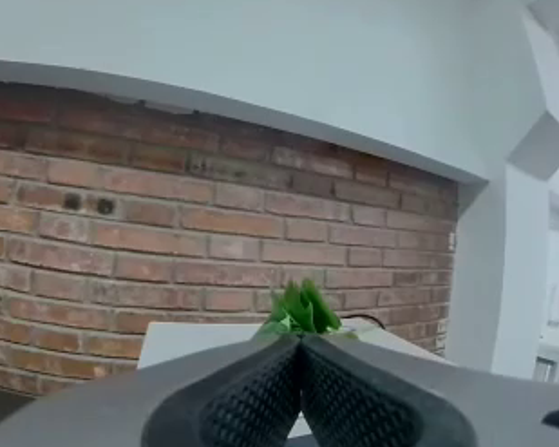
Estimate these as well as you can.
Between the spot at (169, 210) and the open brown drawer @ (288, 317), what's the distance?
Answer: I can't tell, because I don't see any open brown drawer.
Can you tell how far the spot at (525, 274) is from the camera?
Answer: approx. 74.4 centimetres
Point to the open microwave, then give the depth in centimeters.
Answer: I'd need a view that shows the open microwave, and this one doesn't.
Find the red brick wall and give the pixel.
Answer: (84, 216)
